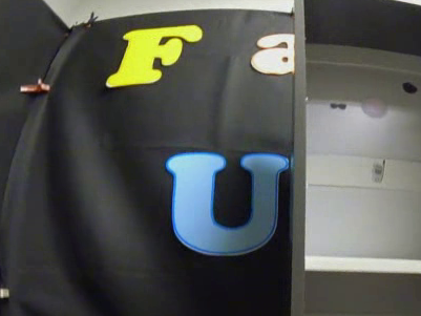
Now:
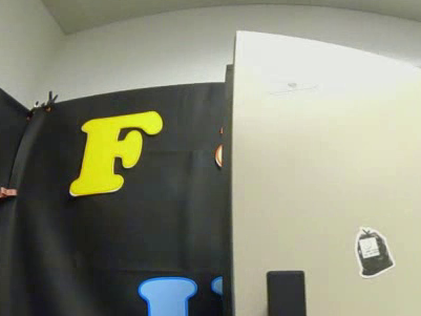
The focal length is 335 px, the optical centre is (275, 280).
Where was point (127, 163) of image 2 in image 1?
[166, 61]
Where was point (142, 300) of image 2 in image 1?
[168, 174]
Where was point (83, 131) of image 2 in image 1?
[124, 39]
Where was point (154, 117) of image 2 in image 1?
[195, 29]
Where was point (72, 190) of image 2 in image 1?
[109, 82]
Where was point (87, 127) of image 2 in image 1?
[129, 36]
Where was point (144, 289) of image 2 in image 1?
[172, 163]
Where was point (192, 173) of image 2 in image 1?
[228, 73]
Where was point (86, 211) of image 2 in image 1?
[119, 101]
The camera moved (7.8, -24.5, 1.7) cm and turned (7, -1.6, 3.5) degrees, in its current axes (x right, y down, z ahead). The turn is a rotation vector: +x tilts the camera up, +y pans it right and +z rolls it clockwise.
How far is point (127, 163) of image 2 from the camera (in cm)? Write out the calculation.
Same point in image 1: (166, 61)
Lens distortion: too large to triangulate
Estimated depth ≈ 85.8 cm
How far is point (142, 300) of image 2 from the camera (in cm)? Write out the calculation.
Same point in image 1: (168, 174)
Lens distortion: too large to triangulate
Estimated depth ≈ 81.7 cm
